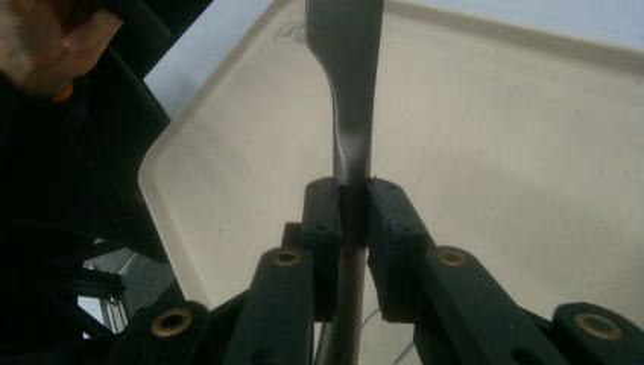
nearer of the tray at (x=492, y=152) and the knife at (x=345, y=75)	The knife.
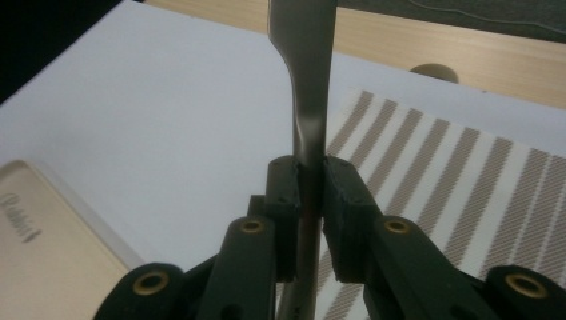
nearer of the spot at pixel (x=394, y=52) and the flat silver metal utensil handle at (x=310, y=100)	The flat silver metal utensil handle at (x=310, y=100).
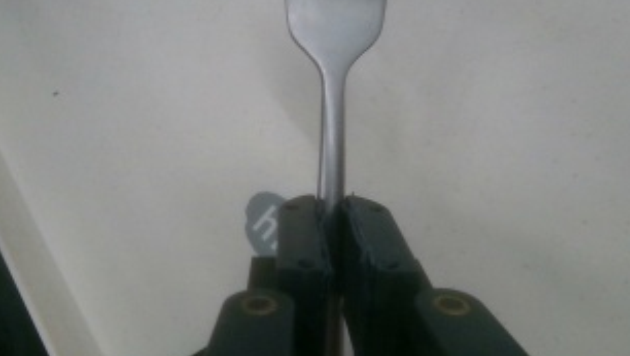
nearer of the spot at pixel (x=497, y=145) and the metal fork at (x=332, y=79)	The metal fork at (x=332, y=79).
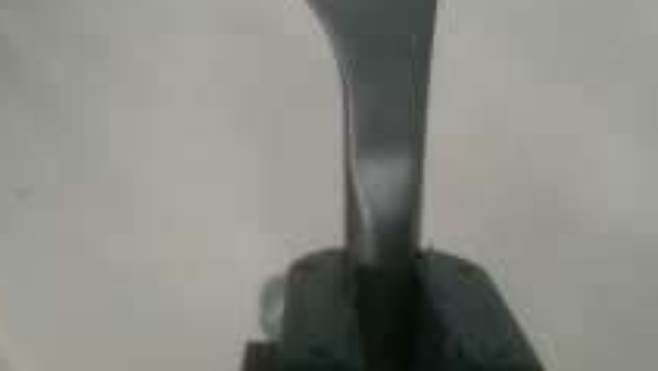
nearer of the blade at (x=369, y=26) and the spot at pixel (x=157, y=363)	The blade at (x=369, y=26).
